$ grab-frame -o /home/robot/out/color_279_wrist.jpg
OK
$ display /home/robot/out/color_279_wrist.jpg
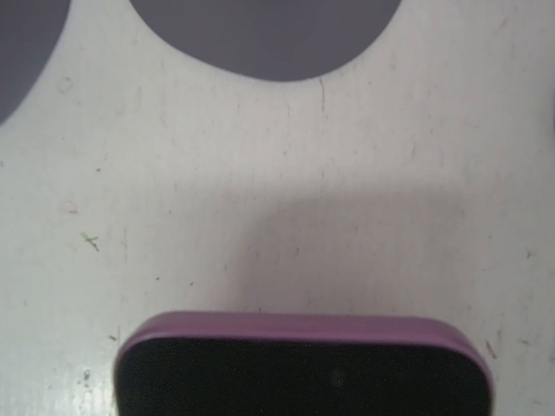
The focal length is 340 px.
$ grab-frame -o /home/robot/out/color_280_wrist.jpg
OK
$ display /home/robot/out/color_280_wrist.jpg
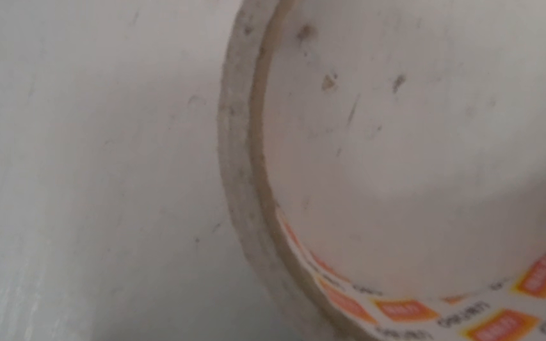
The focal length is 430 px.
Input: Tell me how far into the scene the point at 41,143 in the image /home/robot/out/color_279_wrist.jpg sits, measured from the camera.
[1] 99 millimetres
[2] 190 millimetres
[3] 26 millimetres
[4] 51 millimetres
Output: [1] 99 millimetres
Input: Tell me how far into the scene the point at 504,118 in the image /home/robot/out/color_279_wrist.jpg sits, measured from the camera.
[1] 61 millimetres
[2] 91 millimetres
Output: [2] 91 millimetres
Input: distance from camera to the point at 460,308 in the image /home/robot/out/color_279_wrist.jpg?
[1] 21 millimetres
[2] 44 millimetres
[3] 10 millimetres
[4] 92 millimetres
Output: [4] 92 millimetres
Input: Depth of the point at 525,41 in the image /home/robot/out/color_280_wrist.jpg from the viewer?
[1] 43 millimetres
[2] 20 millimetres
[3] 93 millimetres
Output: [3] 93 millimetres
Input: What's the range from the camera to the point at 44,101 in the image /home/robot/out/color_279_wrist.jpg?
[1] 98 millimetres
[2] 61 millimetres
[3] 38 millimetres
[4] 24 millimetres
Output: [1] 98 millimetres
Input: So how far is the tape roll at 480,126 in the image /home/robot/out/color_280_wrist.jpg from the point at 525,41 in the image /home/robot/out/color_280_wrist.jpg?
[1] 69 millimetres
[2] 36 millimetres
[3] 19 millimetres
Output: [3] 19 millimetres
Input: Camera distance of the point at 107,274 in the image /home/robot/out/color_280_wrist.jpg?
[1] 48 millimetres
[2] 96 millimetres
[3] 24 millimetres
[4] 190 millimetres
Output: [2] 96 millimetres
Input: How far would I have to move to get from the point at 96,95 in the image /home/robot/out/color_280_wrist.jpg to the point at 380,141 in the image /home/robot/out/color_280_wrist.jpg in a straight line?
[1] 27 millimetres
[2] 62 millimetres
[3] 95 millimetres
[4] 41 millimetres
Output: [2] 62 millimetres
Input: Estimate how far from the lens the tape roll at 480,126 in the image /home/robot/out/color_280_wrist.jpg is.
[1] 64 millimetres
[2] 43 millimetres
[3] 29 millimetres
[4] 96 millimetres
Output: [4] 96 millimetres
